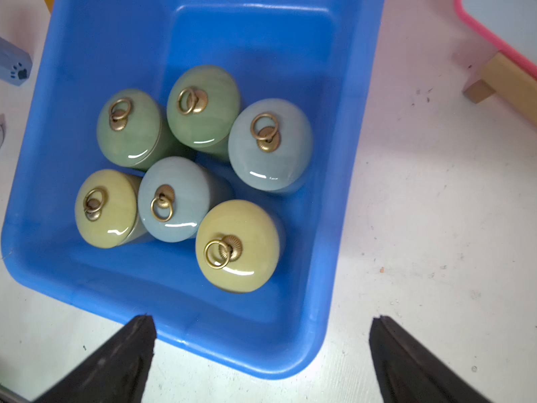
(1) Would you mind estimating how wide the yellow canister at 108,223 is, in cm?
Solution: 6.5 centimetres
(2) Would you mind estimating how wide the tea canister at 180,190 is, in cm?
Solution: 8.1 centimetres
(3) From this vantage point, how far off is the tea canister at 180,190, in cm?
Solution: 22.1 centimetres
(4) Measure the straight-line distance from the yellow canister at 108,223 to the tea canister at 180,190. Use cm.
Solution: 8.5 centimetres
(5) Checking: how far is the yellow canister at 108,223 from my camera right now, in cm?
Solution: 23.2 centimetres
